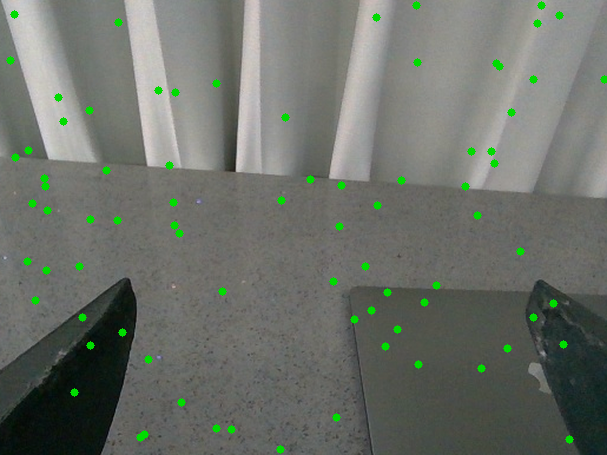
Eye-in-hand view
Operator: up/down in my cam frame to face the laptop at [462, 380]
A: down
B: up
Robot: A
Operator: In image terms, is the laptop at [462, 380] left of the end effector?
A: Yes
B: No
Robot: B
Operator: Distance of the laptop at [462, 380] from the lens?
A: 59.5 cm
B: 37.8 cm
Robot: B
